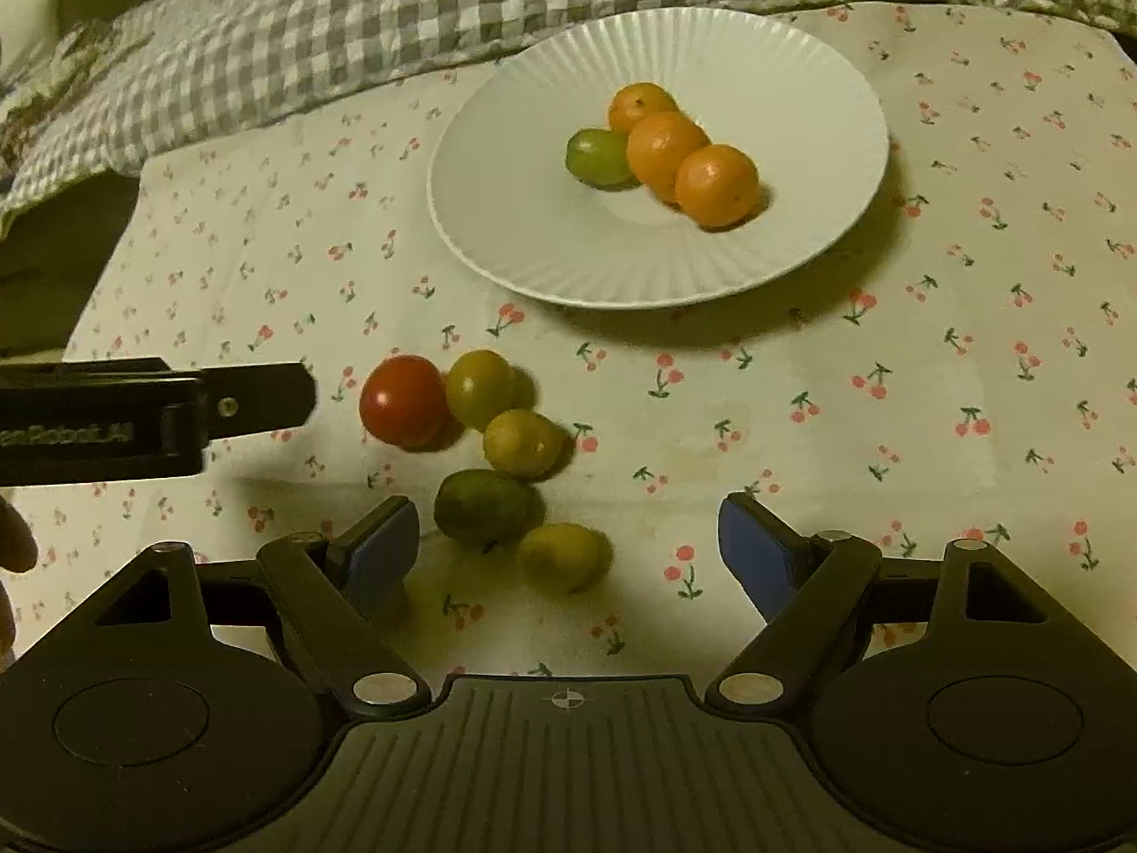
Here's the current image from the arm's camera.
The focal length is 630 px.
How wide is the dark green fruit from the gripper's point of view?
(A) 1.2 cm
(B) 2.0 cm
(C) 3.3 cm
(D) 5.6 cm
(C)

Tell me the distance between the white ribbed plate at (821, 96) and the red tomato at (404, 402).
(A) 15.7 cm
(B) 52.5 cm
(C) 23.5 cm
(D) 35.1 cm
(C)

